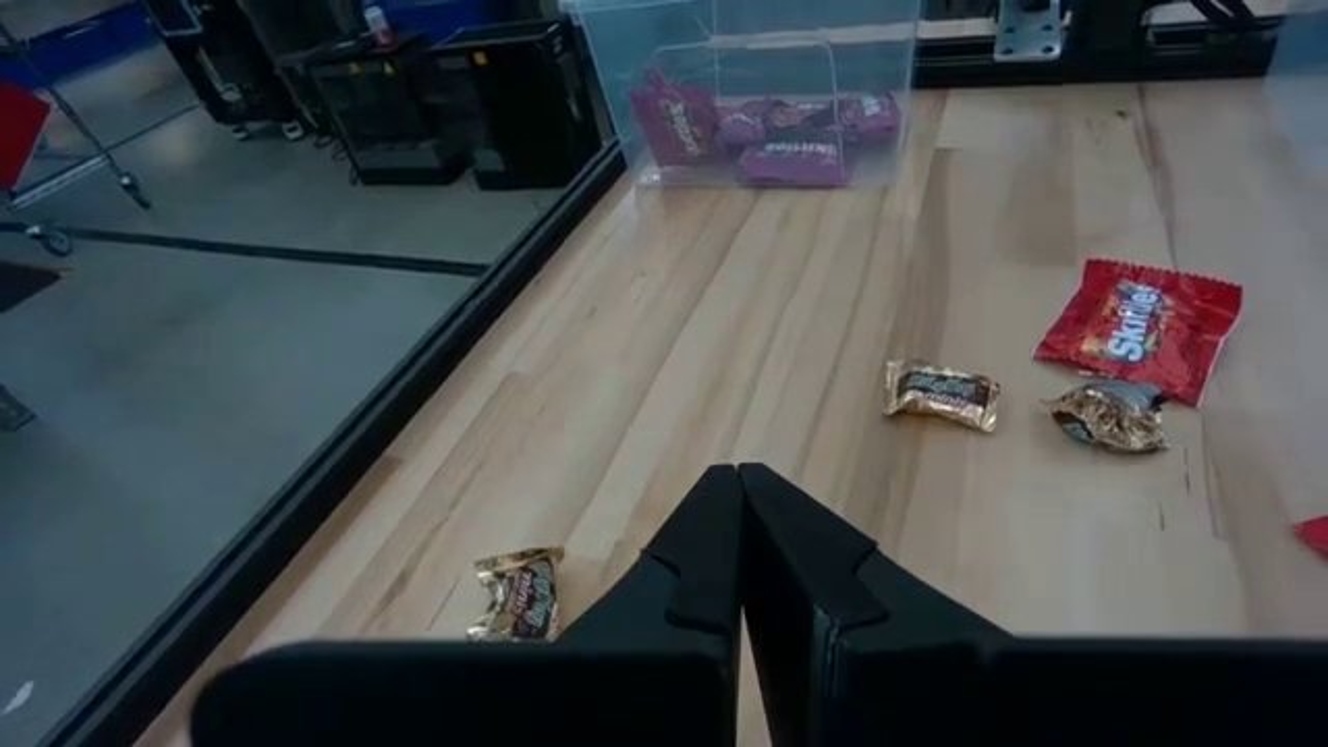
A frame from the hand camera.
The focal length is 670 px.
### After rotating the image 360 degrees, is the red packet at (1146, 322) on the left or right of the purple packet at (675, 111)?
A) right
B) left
A)

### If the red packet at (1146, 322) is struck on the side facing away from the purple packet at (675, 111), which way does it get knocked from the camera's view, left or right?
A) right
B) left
B)

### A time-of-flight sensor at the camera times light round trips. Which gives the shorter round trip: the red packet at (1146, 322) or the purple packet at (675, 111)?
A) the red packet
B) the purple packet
A)

